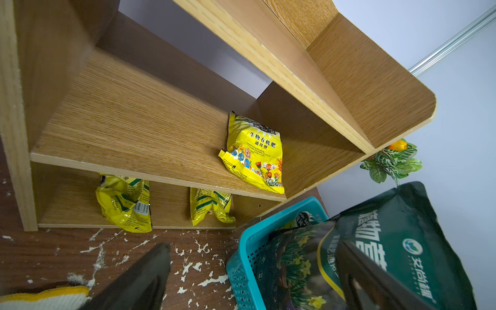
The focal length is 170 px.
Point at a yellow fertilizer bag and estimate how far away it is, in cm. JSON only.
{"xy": [252, 157], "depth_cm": 25.4}
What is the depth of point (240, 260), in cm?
26.9
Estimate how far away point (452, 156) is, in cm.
59.5
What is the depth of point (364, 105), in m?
0.26
